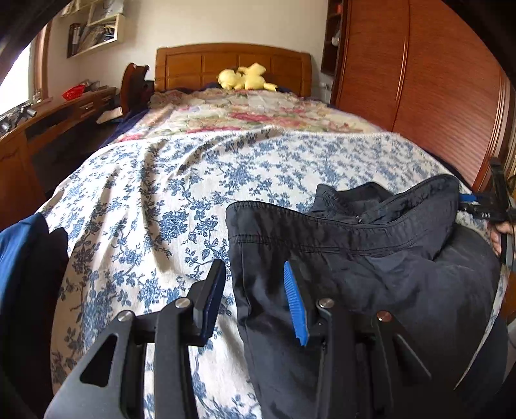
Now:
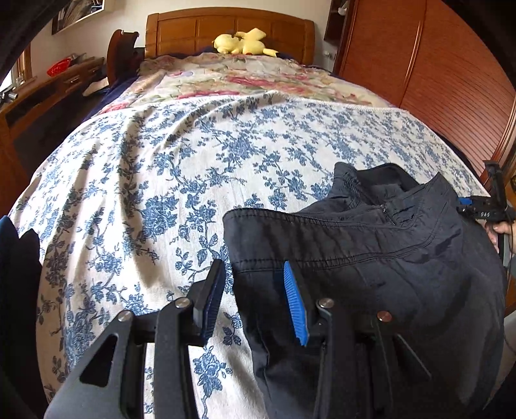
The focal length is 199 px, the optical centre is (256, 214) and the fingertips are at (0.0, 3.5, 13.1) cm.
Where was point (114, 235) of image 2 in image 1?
[136, 237]
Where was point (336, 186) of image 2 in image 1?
[316, 203]
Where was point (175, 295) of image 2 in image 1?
[183, 278]
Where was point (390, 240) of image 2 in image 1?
[365, 240]
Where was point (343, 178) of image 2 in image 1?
[322, 196]
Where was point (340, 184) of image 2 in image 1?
[319, 201]
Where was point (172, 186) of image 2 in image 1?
[184, 204]
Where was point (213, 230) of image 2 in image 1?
[215, 236]
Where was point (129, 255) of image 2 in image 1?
[149, 250]
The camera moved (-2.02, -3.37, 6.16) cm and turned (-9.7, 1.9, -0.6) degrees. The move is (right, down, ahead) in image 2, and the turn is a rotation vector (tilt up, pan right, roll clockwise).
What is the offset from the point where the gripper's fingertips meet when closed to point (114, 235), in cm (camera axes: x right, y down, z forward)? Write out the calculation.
In image 1: (136, 237)
Lens distortion: large, but it mostly cancels out here
With the camera's turn undone = (136, 237) rotated by (9.7, -1.9, 0.6) degrees = (127, 202)
Shift in y = 202 - 235 = -33 px
Pixels from centre = 202 - 214 = -12 px
Depth = (focal length * move down - pixels from centre * move ahead) / shift = (199 * (-3.37) - (-12) * 6.16) / (-33) = (-670.63 - (-73.92)) / (-33) = -596.71 / (-33) = 18.1 cm
Right of the camera ≈ -16.0 cm
Down from the camera ≈ 2.4 cm
Offset = (right, down, depth) - fingertips = (-16.0, 2.4, 18.1) - (0.0, 3.5, 13.1) = (-16.0, -1.1, 5.0) cm
Is that point where the fingertips would close? no
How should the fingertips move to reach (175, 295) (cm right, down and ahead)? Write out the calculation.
In image 1: (183, 278)
Lens distortion: large, but it mostly cancels out here
With the camera's turn undone = (183, 278) rotated by (9.7, -1.9, 0.6) degrees = (178, 242)
Shift in y = 242 - 295 = -53 px
Pixels from centre = 242 - 214 = 28 px
Depth = (focal length * move down - pixels from centre * move ahead) / shift = (199 * (-3.37) - 28 * 6.16) / (-53) = (-670.63 - 172.48) / (-53) = -843.11 / (-53) = 15.9 cm
Right of the camera ≈ -7.3 cm
Down from the camera ≈ 7.3 cm
Offset = (right, down, depth) - fingertips = (-7.3, 7.3, 15.9) - (0.0, 3.5, 13.1) = (-7.3, 3.8, 2.8) cm
Is that point where the fingertips would close? no
